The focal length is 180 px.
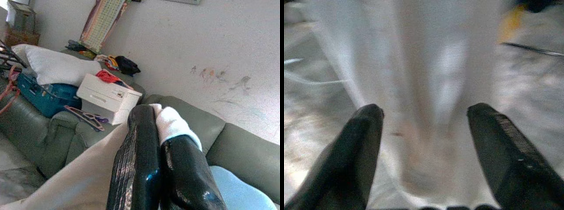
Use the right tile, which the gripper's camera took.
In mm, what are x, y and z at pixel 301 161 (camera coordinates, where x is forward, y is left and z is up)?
(825, 581, -279)

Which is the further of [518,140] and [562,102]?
[562,102]

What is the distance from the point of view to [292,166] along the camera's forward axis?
2.686ft

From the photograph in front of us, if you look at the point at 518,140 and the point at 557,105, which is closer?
the point at 518,140

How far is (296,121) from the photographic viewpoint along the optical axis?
37.43 inches

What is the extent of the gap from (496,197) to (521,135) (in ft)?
0.09

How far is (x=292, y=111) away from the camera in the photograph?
0.99 meters

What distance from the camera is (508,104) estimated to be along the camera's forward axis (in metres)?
0.86

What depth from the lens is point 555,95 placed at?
2.822 ft

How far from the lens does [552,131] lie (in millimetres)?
802

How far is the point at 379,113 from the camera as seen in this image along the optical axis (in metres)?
0.09

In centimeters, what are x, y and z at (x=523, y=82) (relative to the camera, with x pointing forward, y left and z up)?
(91.2, -51.5, 10.4)

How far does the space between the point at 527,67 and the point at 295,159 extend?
1275mm

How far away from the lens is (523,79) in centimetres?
92.3

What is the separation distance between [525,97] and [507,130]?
3.045 feet

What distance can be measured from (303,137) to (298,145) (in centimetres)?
4.4

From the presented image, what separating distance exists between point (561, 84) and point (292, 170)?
53.78 inches

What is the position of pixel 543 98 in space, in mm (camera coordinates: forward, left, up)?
(859, -584, 18)

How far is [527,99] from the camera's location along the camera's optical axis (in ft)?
2.83

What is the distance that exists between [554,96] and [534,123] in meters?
0.18

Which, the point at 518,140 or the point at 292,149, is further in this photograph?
the point at 292,149
